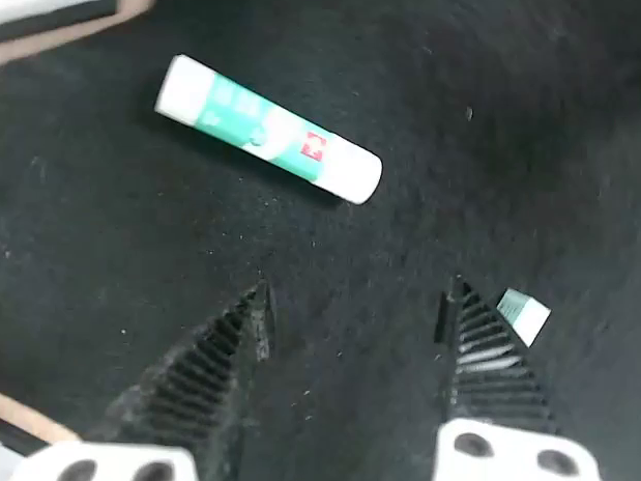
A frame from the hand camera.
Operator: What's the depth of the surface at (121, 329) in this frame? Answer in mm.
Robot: about 173 mm
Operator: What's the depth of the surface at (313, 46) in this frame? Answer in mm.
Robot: about 172 mm
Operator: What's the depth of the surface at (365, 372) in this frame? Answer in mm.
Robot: about 205 mm
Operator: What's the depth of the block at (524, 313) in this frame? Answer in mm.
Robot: about 218 mm
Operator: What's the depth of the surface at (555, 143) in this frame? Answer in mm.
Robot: about 208 mm
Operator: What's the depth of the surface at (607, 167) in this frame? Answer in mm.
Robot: about 218 mm
